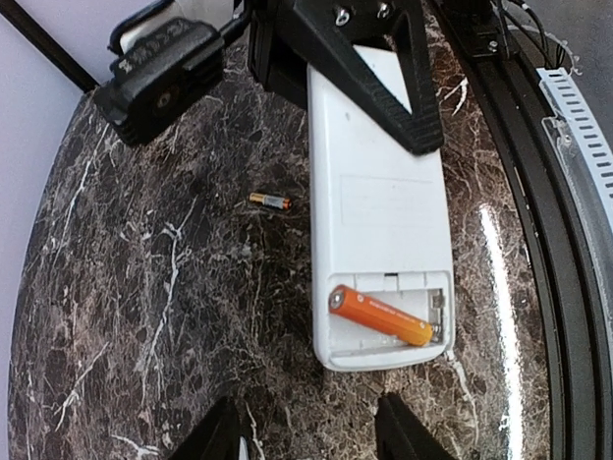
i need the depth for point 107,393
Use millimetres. 297 mm.
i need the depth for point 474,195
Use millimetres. 263 mm.
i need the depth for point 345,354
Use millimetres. 108 mm.
